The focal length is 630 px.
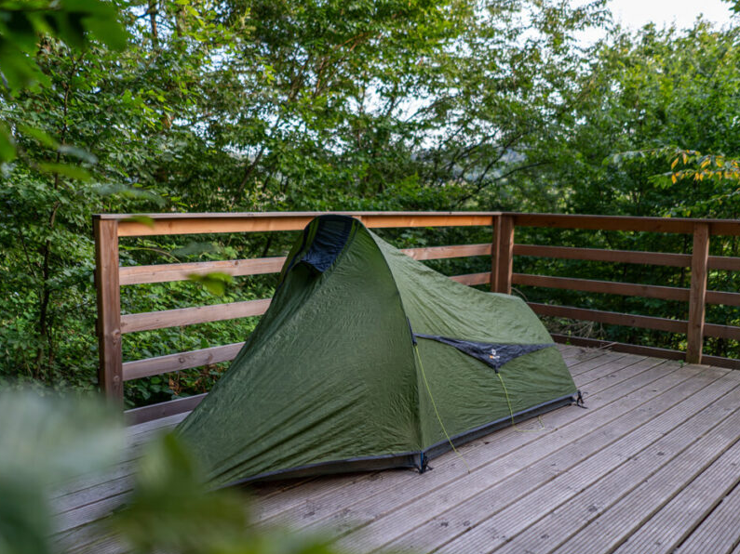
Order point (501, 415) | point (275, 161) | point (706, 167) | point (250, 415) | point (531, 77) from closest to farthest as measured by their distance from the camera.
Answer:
point (250, 415) → point (501, 415) → point (706, 167) → point (275, 161) → point (531, 77)

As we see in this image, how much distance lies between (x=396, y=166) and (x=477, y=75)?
1.76 metres

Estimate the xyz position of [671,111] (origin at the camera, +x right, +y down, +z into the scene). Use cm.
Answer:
(306, -168, 633)

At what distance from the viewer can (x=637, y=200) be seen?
6.27 metres

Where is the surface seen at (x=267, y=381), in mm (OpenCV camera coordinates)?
(-376, 385, 2320)

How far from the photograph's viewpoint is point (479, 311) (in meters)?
3.02

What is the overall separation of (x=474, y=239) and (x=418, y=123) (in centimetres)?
161

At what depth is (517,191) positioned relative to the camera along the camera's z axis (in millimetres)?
7868

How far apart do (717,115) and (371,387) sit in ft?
16.6

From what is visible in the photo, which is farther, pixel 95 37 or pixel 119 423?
pixel 95 37

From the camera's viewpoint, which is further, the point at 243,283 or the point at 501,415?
the point at 243,283

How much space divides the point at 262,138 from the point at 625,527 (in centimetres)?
537

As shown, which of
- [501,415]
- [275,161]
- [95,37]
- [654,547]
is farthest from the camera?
[275,161]

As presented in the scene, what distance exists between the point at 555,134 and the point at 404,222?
14.3ft

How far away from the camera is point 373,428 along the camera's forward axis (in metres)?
2.38

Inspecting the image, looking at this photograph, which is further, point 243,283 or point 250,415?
point 243,283

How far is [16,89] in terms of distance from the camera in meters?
0.48

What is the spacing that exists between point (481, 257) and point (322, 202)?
2.07m

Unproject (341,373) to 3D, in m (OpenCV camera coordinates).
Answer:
(-0.11, 0.37, 2.39)

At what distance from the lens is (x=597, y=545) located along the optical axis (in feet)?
6.22

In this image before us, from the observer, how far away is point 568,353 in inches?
173

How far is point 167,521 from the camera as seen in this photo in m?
0.26

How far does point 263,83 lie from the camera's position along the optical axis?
24.3 feet
